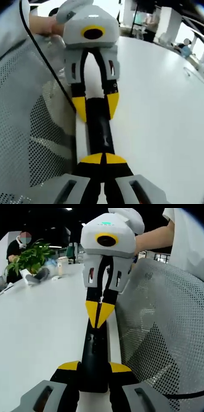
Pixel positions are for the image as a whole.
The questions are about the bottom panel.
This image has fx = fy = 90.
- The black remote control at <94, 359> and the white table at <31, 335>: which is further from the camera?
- the white table
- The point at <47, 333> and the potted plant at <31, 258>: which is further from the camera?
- the potted plant at <31, 258>
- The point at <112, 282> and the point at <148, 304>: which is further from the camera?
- the point at <148, 304>
